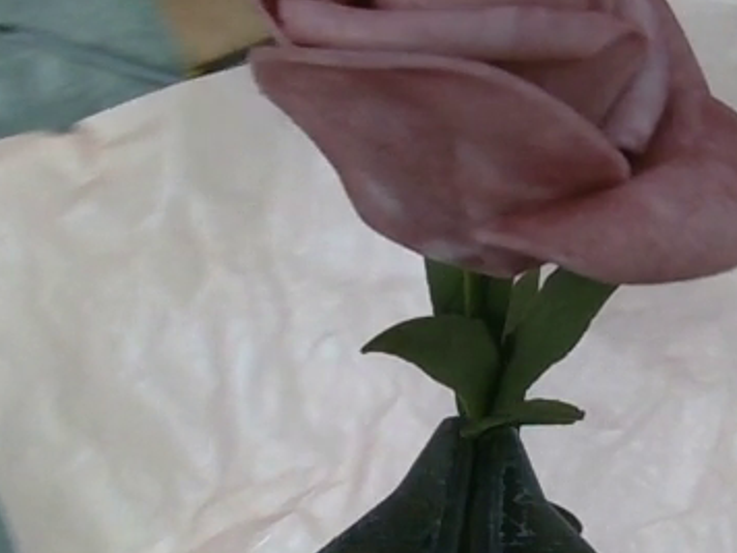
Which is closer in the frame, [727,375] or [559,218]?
[559,218]

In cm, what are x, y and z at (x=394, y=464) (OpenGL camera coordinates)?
(1.3, -9.1, -43.0)

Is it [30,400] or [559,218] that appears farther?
[30,400]

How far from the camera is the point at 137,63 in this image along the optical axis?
0.460 metres

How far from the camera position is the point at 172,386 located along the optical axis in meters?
0.438

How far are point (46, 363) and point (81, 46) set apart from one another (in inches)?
6.00

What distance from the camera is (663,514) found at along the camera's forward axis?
41.7cm

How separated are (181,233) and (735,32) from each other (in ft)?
0.939

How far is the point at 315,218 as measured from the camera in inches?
16.88

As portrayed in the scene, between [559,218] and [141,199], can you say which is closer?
[559,218]

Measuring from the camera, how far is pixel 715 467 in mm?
415

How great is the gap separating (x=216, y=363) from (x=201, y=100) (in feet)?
0.393

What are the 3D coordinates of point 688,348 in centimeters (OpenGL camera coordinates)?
(15.7, -3.5, -42.1)

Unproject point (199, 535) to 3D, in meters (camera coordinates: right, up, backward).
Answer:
(-0.078, -0.124, -0.437)

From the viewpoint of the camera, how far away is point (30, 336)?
0.436m

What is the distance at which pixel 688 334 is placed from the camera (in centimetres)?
42.1

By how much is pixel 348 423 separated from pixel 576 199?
1.130ft

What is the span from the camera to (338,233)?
42.9 centimetres

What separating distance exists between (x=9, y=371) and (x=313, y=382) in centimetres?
13.7

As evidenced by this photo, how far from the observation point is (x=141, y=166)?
424 millimetres

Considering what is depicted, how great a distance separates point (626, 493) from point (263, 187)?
22.6cm
